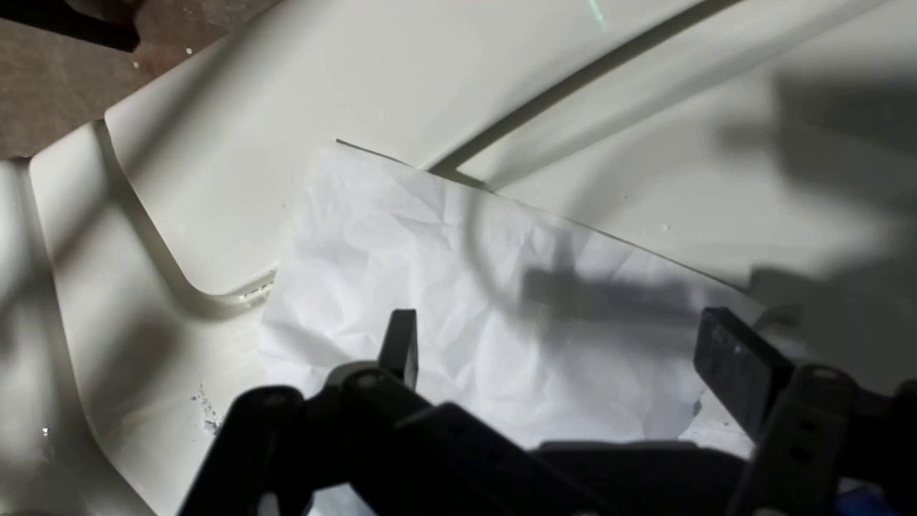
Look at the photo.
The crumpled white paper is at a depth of 23.8 cm.
